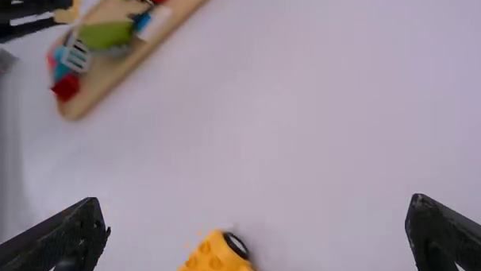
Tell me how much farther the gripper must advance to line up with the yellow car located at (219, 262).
I'd say 90 millimetres.
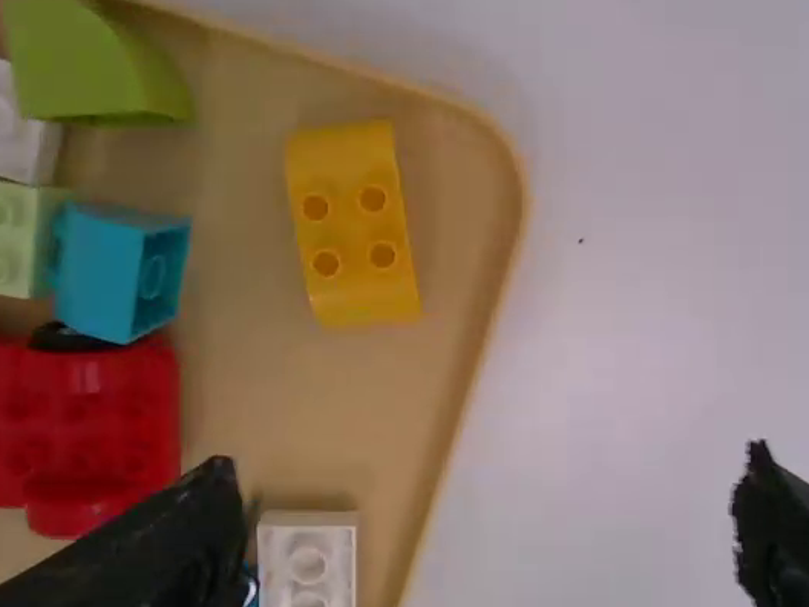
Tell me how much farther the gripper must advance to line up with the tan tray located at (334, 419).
I'd say 90 millimetres.
